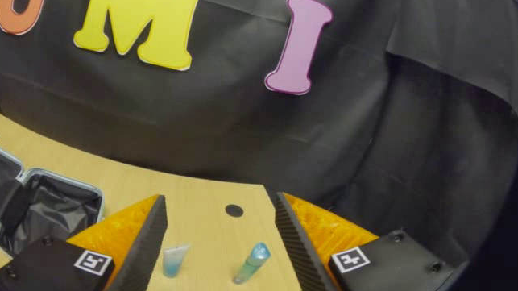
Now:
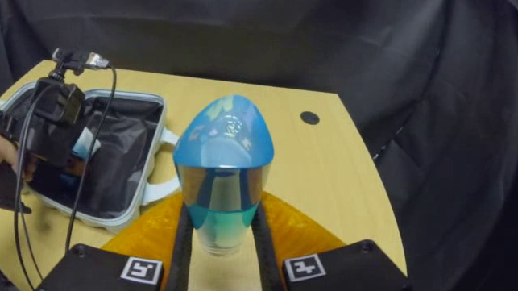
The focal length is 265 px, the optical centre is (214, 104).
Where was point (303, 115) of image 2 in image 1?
[228, 208]
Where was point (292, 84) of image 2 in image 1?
[220, 176]
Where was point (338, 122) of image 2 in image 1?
[261, 215]
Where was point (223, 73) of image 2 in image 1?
[155, 164]
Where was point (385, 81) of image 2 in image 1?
[311, 172]
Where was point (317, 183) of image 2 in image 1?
[239, 274]
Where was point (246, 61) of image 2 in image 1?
[178, 156]
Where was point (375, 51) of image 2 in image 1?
[303, 147]
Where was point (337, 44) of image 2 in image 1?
[266, 143]
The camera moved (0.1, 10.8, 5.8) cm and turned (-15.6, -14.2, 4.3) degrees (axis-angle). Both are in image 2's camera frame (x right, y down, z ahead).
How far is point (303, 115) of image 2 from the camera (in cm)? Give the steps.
In image 1: (228, 208)
Lens distortion: too large to triangulate
Estimated depth ≈ 72.1 cm
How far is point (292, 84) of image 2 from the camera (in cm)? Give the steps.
In image 1: (220, 176)
Lens distortion: too large to triangulate
Estimated depth ≈ 85.8 cm
